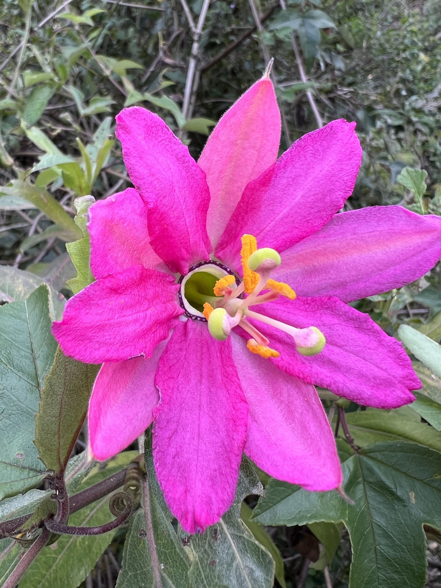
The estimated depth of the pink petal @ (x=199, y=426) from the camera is 6.1 inches.
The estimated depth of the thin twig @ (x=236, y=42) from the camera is 14.9 inches.
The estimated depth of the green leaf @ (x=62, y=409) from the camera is 6.3 inches.
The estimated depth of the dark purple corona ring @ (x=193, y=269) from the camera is 7.2 inches.
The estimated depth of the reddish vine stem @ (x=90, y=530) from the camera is 6.7 inches.
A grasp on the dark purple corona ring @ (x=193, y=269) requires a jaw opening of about 0.6 inches.
